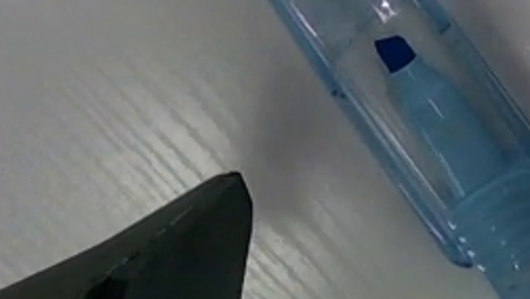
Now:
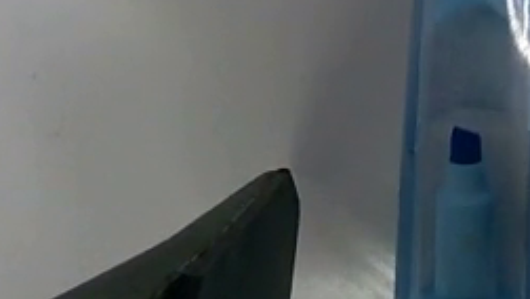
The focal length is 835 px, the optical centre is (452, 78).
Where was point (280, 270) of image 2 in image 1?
on the gripper
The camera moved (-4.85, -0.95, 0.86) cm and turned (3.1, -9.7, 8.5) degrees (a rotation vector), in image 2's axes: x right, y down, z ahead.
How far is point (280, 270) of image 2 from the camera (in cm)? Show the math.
In image 1: it moves with the camera, so can't triangulate
Depth ~ 13.1 cm
